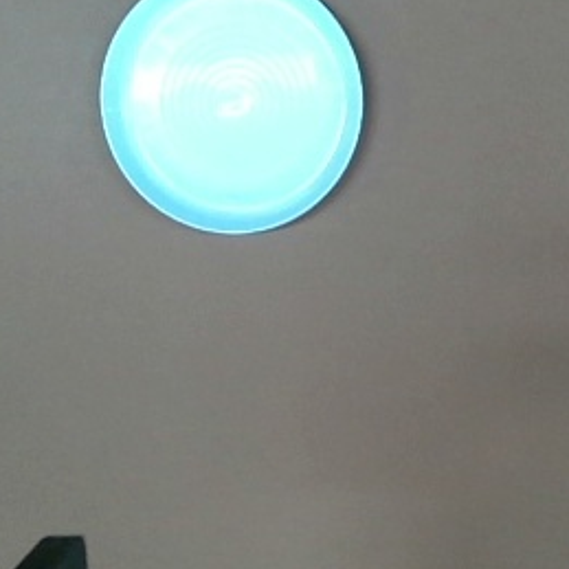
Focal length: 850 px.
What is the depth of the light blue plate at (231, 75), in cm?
60.4
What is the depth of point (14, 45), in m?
0.611
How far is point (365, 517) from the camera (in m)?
0.660
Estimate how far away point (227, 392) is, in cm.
64.7
